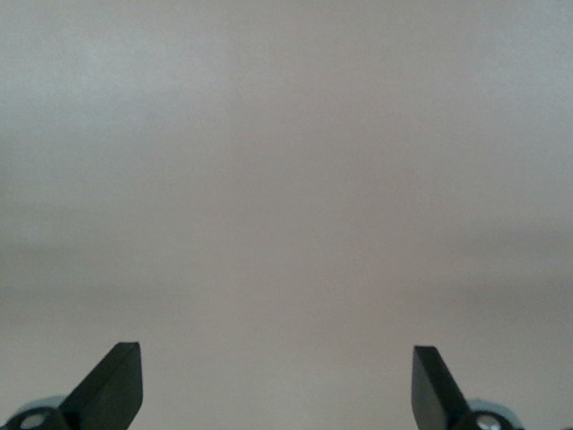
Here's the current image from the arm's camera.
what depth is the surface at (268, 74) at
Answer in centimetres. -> 54.9 centimetres
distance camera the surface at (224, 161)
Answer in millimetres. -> 574 millimetres
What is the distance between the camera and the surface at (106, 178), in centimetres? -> 59.3 centimetres
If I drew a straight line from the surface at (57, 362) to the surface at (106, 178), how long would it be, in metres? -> 0.264 metres
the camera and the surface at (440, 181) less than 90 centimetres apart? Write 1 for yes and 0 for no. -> 1
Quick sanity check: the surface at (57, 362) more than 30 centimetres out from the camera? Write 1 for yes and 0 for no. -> 1
